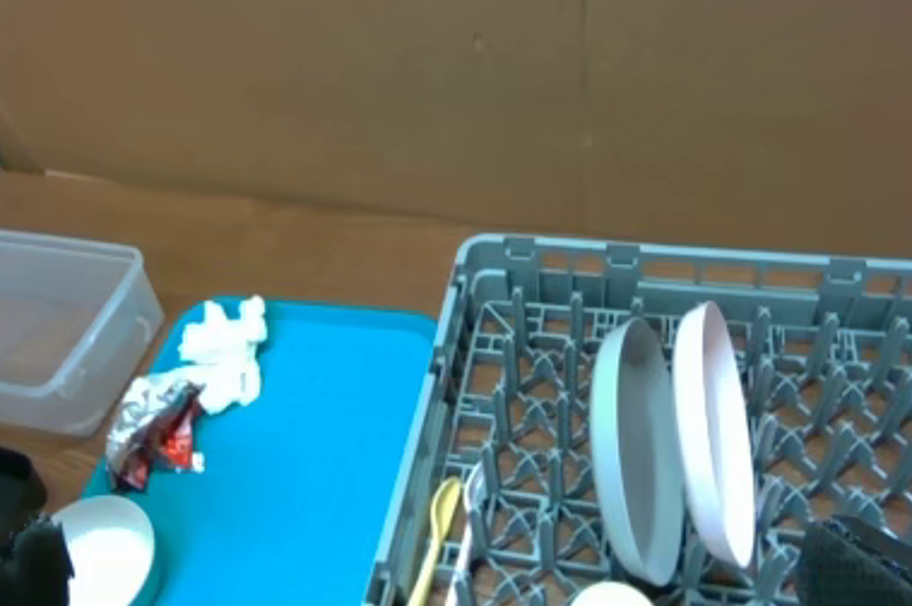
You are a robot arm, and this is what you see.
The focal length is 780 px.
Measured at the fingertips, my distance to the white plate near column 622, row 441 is 43 centimetres.
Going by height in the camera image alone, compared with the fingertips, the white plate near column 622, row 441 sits higher.
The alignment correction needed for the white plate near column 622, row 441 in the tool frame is 12 centimetres right and 24 centimetres down.
